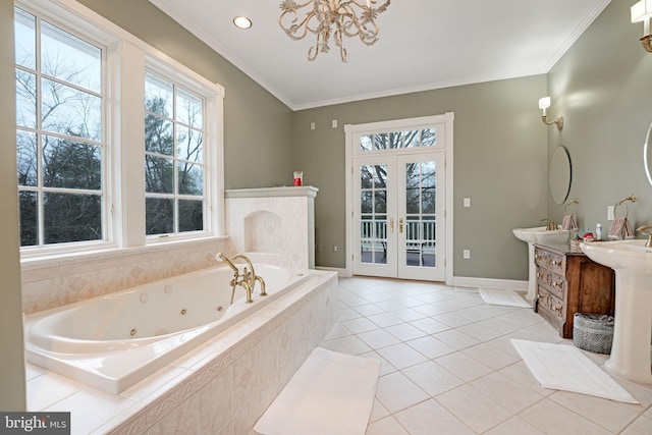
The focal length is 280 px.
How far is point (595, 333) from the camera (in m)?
2.020
